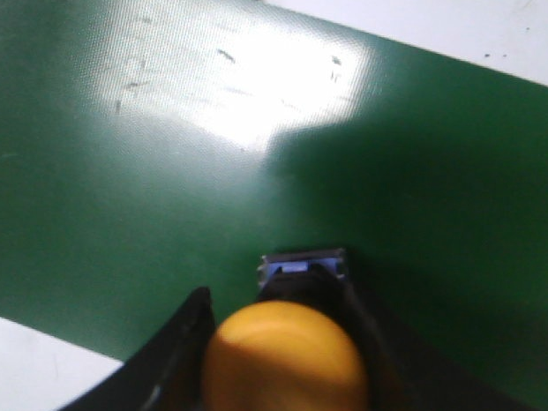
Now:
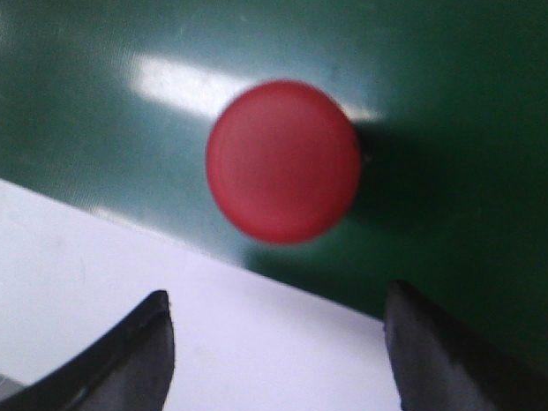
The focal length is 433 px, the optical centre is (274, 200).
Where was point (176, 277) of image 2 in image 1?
hidden
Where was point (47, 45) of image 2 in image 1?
[25, 161]
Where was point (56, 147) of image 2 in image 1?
[34, 270]
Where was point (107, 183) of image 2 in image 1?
[90, 310]
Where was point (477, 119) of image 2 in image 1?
[487, 255]
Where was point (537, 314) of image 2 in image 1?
out of view
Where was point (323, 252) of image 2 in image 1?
hidden
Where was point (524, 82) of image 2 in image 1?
[534, 220]
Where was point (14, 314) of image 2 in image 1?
out of view
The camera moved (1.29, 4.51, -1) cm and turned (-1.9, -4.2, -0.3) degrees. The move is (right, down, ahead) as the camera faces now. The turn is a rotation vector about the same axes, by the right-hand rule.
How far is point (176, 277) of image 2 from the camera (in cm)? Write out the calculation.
Match in image 1: hidden, so can't triangulate
Depth by eye: about 27.2 cm
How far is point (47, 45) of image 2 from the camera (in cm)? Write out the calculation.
Match in image 1: (25, 161)
Lens distortion: small
Corrected for the turn = (25, 161) rotated by (1.9, 4.2, 0.3) degrees = (65, 147)
Parallax in y = 147 - 45 = 102 px
Pixels from centre = 147 - 200 = -53 px
Depth = (focal length * move down - pixels from centre * move ahead) / parallax = (433 * 4.51 - (-53) * (-1)) / 102 = (1952.83 - 53) / 102 = 1899.83 / 102 = 18.6 cm
